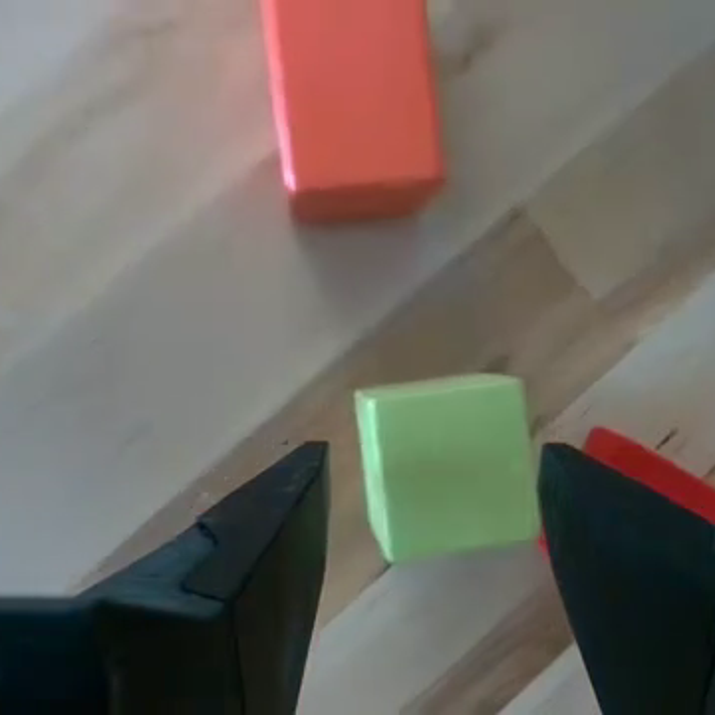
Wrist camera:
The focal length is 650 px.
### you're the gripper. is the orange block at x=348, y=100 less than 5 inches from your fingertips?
Yes.

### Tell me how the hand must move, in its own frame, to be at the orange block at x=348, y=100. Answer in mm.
Move 17 millimetres left, 60 millimetres up and 24 millimetres forward.

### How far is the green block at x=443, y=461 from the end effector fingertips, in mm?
5 millimetres in a straight line.

